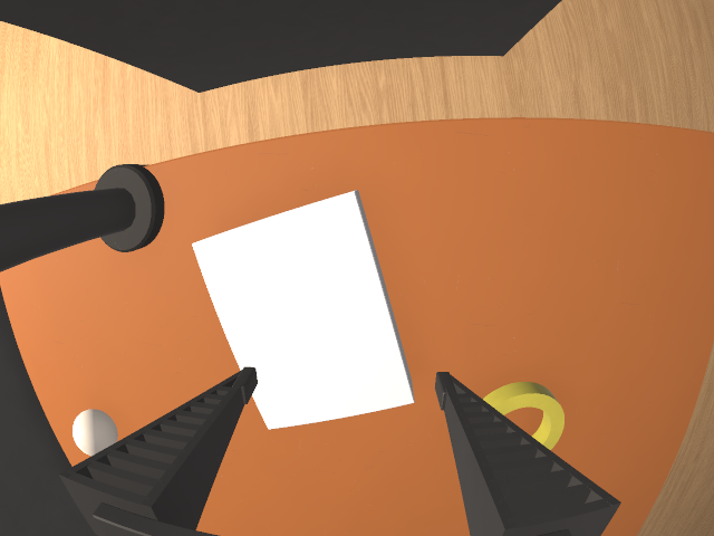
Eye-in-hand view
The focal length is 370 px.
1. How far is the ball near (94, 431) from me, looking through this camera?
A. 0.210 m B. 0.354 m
B
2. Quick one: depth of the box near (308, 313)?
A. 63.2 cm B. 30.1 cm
B
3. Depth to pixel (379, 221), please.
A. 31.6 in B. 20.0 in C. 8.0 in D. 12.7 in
D
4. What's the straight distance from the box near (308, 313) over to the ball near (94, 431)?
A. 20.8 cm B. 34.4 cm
B
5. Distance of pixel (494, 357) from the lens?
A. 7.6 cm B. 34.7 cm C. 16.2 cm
B
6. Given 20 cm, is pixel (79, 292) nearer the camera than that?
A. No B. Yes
A
